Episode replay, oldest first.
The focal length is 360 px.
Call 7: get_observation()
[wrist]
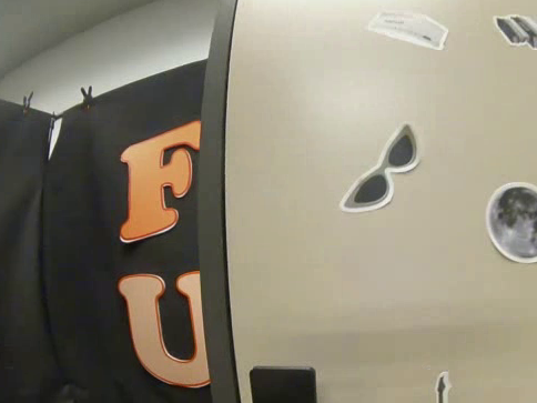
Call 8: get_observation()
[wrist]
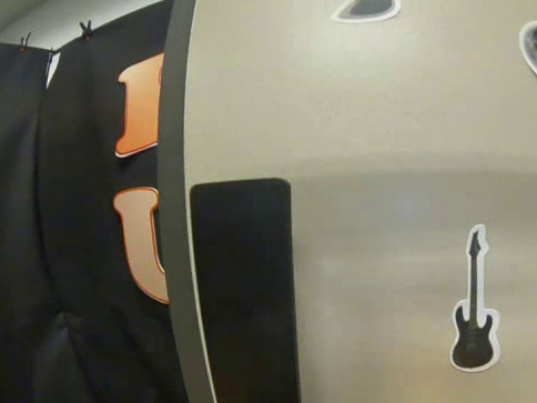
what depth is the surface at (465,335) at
10.8 centimetres.
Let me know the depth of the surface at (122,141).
79.8 centimetres.
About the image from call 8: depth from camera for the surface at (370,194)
12.1 centimetres.
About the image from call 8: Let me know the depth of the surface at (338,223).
12.4 centimetres.
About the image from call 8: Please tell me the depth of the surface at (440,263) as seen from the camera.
11.3 centimetres.
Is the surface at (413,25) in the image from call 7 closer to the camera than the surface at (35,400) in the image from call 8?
Yes.
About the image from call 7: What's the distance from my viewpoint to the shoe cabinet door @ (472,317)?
14.7 centimetres.
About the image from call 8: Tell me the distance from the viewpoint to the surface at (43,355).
71.4 centimetres.
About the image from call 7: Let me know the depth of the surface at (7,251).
80.6 centimetres.
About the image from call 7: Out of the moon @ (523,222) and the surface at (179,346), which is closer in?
The moon @ (523,222).
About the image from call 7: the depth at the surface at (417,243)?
16.5 centimetres.
